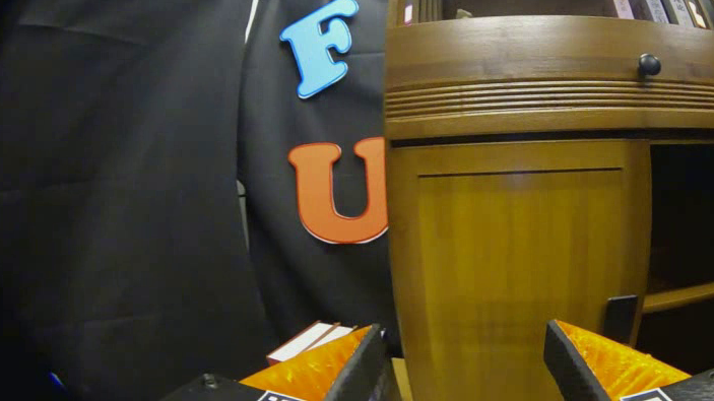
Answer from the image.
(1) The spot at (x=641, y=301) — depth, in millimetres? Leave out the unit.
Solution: 233
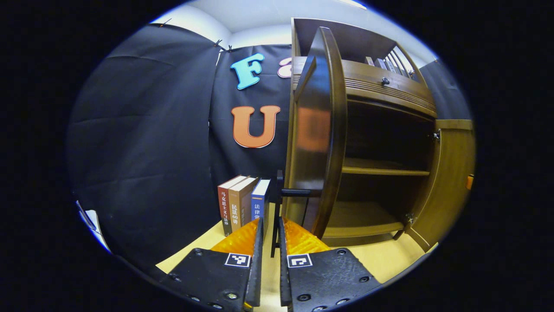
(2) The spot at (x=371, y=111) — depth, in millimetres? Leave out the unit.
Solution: 373
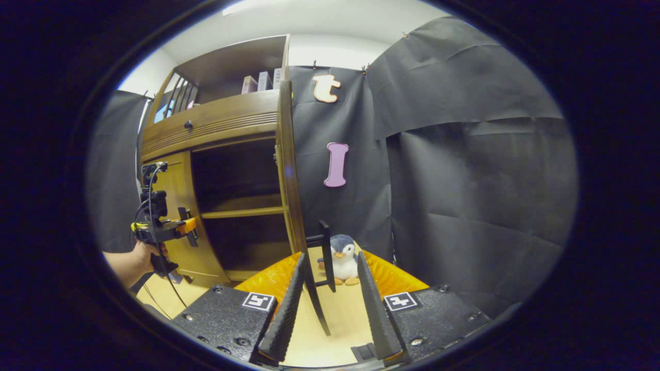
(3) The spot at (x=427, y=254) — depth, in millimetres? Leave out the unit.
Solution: 618
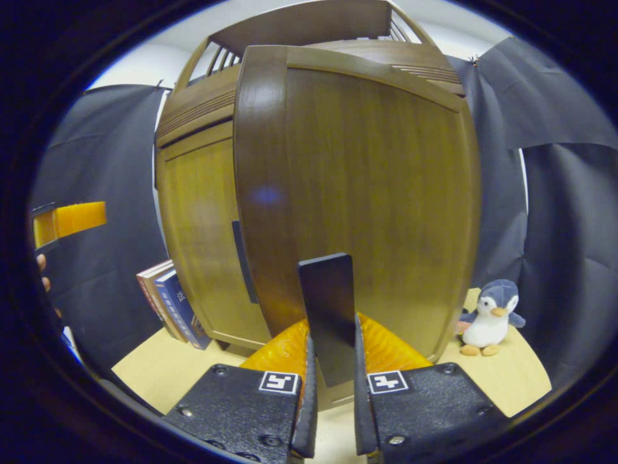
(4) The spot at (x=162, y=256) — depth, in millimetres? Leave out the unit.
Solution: 733
